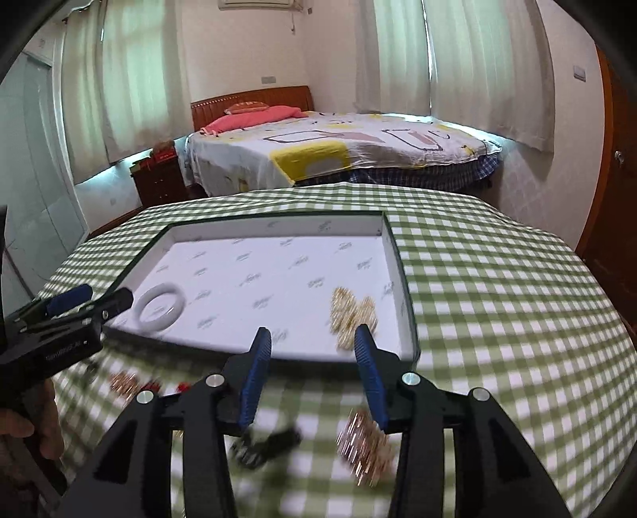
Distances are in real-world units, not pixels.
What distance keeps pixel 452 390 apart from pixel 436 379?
0.02 m

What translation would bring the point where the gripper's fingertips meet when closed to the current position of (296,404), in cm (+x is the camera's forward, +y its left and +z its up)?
(2.8, 1.2, -5.6)

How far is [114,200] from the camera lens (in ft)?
5.89

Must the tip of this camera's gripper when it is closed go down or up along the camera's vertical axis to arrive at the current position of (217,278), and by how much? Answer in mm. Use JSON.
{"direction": "up", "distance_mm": 31}

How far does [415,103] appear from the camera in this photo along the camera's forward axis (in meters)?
1.30

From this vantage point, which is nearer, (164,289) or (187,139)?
(164,289)

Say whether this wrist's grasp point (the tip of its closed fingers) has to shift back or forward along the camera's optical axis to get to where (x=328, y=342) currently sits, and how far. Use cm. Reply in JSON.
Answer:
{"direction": "forward", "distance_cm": 6.7}

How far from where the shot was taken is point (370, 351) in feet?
0.31

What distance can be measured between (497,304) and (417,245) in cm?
12.9

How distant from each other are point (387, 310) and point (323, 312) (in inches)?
2.33

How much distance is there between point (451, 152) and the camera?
2.770 ft

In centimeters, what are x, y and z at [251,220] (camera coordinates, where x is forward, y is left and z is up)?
(32.6, 8.2, 7.4)

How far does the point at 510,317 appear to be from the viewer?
187 mm

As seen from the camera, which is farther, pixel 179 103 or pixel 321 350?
pixel 179 103

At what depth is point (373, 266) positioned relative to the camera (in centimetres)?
26.6

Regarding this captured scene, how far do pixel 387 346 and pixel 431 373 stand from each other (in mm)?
44

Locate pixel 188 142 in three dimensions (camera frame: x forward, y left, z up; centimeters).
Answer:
(181.6, 114.0, 121.6)

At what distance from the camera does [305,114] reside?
196.1 cm

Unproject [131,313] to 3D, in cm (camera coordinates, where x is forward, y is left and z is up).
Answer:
(23.7, 21.9, -4.8)

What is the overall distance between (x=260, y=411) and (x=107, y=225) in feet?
8.98

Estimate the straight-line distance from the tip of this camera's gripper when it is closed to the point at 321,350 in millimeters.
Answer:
66

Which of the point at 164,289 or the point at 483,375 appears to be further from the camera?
the point at 164,289

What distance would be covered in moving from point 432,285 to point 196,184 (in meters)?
2.44

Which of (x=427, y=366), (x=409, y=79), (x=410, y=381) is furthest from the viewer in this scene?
(x=409, y=79)

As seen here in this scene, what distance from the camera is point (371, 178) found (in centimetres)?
66.2

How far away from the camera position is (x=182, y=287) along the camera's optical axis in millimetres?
267

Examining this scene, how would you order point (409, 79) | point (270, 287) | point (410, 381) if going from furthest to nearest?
1. point (409, 79)
2. point (270, 287)
3. point (410, 381)
